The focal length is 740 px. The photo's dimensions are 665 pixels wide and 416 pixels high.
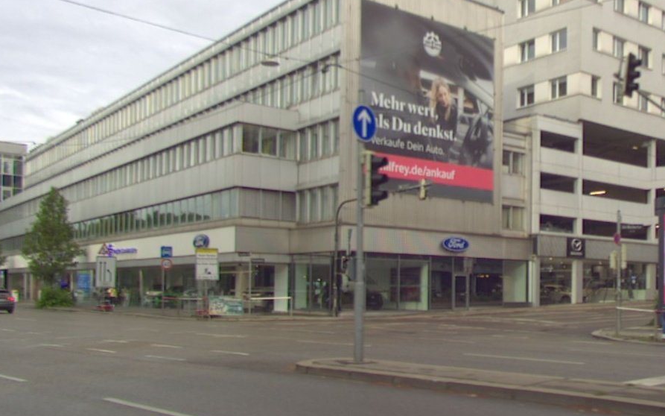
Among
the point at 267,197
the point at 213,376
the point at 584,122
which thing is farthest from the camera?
the point at 584,122

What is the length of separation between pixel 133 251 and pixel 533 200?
2876 centimetres

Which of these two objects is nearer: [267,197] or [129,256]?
[267,197]

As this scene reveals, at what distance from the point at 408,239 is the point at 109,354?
25811mm

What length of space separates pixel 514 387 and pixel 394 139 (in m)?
33.4

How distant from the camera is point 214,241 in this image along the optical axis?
44553 millimetres

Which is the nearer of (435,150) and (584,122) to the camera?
(435,150)

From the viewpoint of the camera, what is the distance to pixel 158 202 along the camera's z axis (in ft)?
174

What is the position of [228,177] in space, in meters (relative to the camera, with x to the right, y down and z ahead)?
(-5.65, -1.59, 43.45)

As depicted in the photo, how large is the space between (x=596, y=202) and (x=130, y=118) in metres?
42.2

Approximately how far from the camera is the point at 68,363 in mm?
15870

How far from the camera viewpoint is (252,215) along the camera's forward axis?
4330 centimetres

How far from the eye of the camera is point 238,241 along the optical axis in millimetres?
42514

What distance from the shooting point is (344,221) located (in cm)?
3985

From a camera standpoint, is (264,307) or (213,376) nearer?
(213,376)

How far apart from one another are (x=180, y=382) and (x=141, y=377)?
1420mm

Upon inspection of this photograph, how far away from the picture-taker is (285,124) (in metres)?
44.6

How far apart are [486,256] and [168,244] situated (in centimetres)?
2090

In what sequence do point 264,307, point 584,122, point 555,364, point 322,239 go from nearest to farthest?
1. point 555,364
2. point 322,239
3. point 264,307
4. point 584,122

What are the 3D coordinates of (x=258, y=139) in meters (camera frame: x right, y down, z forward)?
(-4.32, -4.00, 46.86)

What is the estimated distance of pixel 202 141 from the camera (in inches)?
1867

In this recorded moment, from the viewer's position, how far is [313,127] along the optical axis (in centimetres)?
4344

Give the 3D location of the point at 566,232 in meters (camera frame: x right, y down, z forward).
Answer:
(16.23, 1.58, 49.95)
